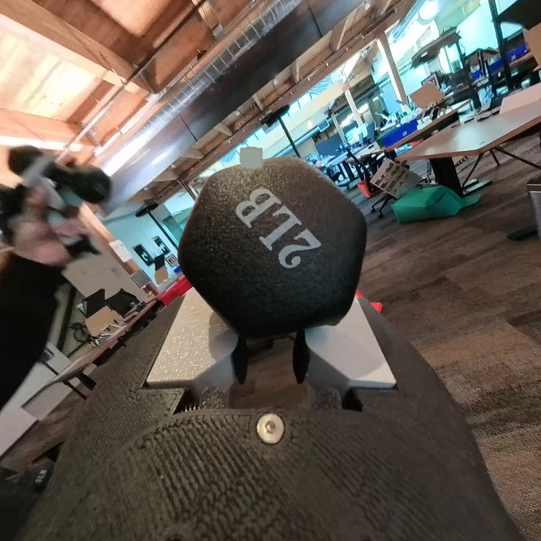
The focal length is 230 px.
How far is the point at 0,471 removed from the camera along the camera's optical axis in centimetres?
47.0

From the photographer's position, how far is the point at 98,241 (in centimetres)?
455.9

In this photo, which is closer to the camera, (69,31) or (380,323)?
(380,323)

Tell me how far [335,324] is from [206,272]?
0.142 ft

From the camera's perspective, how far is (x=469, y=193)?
228.4 cm

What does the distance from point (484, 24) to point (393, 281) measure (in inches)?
228.12

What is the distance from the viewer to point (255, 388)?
166.1 centimetres

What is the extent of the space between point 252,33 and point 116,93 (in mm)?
1739

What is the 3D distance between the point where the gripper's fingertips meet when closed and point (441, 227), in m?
2.507

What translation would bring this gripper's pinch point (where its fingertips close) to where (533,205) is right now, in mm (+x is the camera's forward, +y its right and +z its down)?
(1138, 1496, -355)

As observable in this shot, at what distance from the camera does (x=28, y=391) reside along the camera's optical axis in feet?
13.526

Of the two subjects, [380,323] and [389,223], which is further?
[389,223]

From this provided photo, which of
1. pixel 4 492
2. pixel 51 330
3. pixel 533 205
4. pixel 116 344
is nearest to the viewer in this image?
pixel 116 344

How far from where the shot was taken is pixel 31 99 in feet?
8.868

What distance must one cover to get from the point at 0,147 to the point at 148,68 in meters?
2.230

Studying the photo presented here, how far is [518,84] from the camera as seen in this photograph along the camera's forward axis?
2.974 metres

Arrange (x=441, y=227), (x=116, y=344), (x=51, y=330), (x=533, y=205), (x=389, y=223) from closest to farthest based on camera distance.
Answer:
(x=116, y=344) → (x=51, y=330) → (x=533, y=205) → (x=441, y=227) → (x=389, y=223)

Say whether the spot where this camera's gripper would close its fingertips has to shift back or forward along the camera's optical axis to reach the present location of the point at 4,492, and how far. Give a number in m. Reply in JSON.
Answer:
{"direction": "forward", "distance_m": 0.146}

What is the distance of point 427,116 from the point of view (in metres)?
2.430

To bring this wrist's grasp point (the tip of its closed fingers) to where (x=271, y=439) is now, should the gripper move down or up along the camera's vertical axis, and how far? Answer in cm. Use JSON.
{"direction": "down", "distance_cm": 5.3}

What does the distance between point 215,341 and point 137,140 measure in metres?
4.190

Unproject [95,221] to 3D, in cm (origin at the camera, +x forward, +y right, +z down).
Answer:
(434.6, -335.3, -94.7)

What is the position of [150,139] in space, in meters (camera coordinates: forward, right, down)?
(3.348, -1.764, -1.939)

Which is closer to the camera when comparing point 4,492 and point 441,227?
point 4,492

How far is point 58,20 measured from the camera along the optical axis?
211.5 centimetres

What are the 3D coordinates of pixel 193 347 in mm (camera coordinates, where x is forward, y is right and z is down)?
(72, -24, 25)

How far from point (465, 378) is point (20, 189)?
4.936 ft
